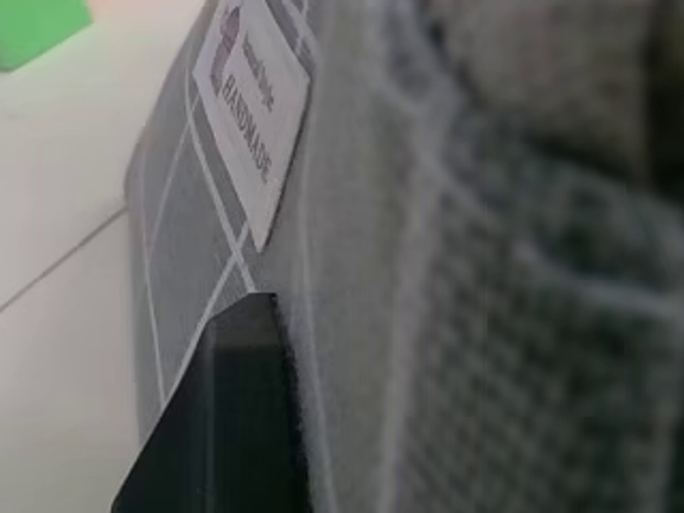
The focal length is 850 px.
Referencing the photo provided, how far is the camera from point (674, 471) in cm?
6.3

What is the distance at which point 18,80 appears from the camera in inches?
14.27

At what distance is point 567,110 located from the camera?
0.066 m

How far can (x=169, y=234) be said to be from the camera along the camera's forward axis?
0.149 m

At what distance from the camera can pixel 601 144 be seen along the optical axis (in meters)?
0.065

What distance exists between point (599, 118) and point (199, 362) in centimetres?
4.1

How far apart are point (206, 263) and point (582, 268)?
0.077 meters

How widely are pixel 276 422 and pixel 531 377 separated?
2.1cm

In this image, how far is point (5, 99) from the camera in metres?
0.350

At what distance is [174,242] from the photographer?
0.482ft

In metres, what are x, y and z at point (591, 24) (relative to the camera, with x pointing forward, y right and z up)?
(0.065, 0.018, 0.017)

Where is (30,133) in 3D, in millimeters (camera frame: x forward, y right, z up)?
(317, -121, 48)

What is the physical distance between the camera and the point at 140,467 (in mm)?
79

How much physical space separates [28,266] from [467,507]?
20.9 centimetres

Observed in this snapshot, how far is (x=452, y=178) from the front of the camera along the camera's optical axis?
0.069 m

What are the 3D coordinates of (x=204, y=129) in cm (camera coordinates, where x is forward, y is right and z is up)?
(13.6, -2.2, 2.1)

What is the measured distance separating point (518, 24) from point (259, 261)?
0.051 meters
